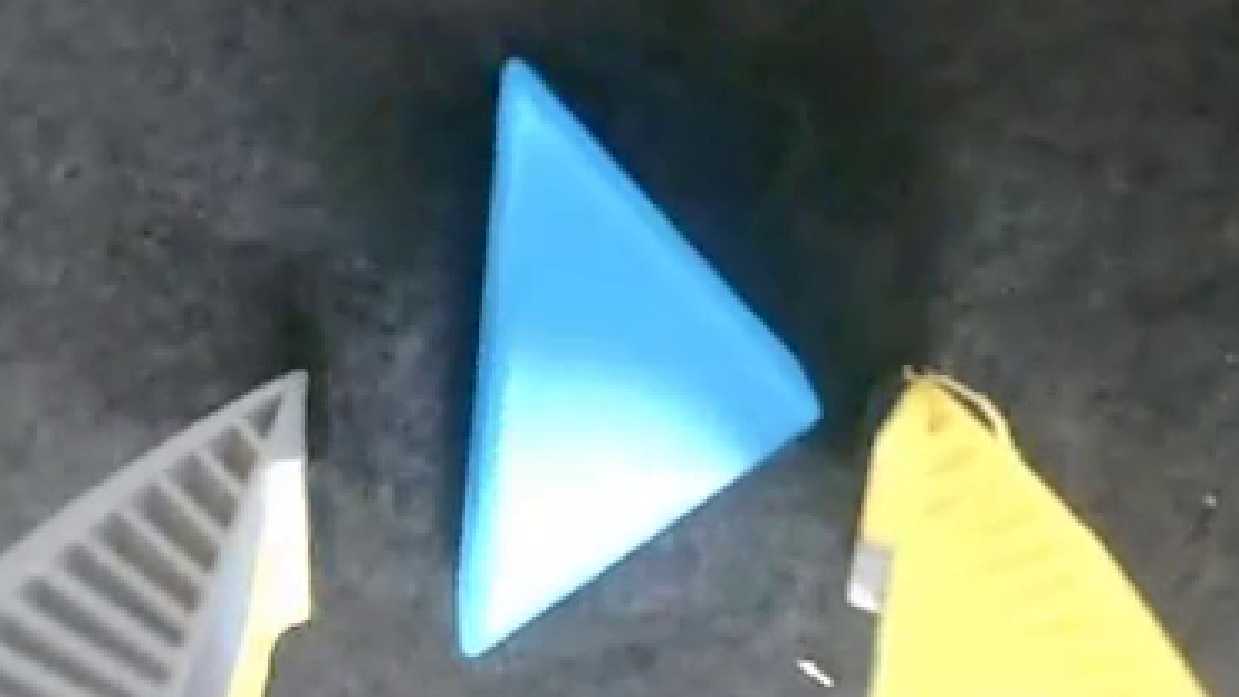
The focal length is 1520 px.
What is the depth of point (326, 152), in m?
0.102
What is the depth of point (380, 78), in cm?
10.1
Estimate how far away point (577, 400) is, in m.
0.108
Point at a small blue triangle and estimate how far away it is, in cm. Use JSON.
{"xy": [611, 356], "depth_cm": 10.7}
